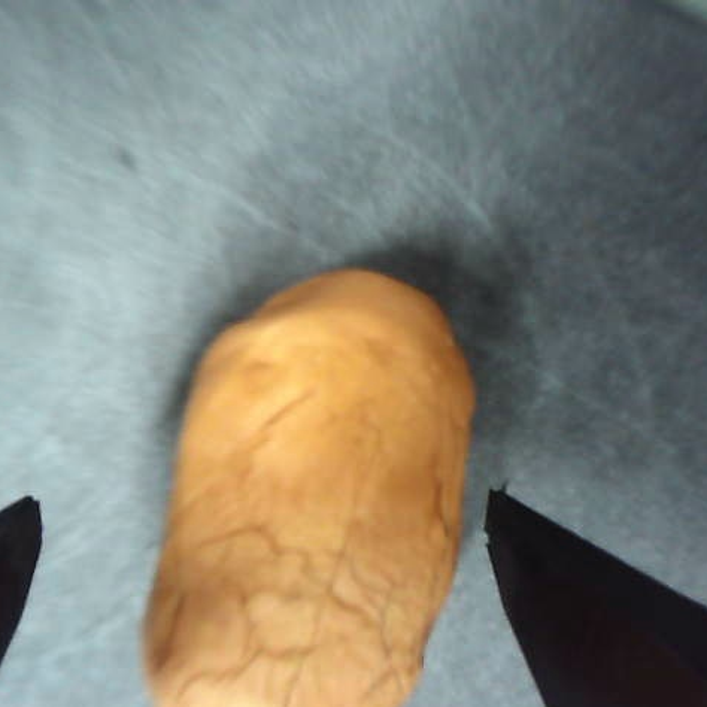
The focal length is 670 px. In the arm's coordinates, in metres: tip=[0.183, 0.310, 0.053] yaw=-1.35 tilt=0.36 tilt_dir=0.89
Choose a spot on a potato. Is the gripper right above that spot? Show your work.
Potato: at (316, 500)
Going straight down, the gripper lands at: (266, 517)
Gap right in the picture ~ 0.011 m
Gap up in the picture ~ 0.010 m
Picture right, in the arm's axes = (cos(yaw), sin(yaw)) = (cos(-1.35), sin(-1.35)) = (0.219, -0.976)
Picture up, in the arm's axes = (-sin(yaw), cos(yaw)) = (0.976, 0.219)
Move = gap right * picture right + gap up * picture up = 0.011 * (0.219, -0.976) + 0.010 * (0.976, 0.219) = (0.012, -0.009) m
Target = tip + move = (0.183, 0.310) + (0.012, -0.009) = (0.195, 0.301) m
Length of the move = sqrt(0.012**2 + (-0.009)**2) = 0.015 m
Lined up (within 0.02 m)? 0.015 < 0.02, so yes
